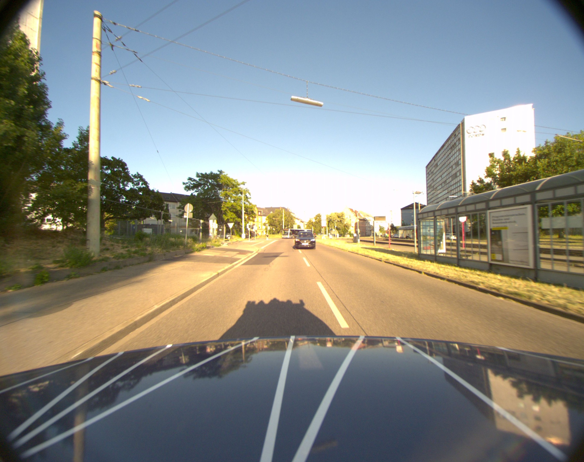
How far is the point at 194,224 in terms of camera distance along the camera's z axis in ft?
197

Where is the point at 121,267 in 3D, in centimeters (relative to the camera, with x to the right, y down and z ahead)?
(-649, 129, 775)

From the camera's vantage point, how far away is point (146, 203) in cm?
2846

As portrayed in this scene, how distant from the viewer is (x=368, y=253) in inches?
589

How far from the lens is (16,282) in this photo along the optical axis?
4.88 metres

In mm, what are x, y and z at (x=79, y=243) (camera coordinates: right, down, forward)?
(-8552, 421, 8209)

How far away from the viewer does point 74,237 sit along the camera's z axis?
357 inches

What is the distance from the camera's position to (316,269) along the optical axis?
884 centimetres

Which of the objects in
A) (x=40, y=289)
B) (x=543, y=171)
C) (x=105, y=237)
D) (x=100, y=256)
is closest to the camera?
(x=40, y=289)

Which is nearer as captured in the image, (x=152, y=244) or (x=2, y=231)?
(x=2, y=231)

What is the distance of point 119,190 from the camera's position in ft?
92.4

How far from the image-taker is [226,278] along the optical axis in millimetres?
7710

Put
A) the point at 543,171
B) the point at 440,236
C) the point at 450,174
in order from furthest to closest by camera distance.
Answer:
the point at 450,174 > the point at 543,171 > the point at 440,236

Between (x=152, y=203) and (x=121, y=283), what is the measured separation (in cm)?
3118

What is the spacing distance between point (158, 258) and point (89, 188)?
384cm

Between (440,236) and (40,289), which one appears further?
(440,236)

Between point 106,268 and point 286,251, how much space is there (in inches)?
485

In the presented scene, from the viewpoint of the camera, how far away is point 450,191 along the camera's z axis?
64.5 meters

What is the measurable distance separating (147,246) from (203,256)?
2.84 metres

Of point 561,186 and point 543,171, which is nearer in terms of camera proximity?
point 561,186

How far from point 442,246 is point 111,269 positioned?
15.3m

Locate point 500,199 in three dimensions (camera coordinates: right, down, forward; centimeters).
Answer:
(704, -115, 694)

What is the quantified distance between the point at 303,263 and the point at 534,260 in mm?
7864
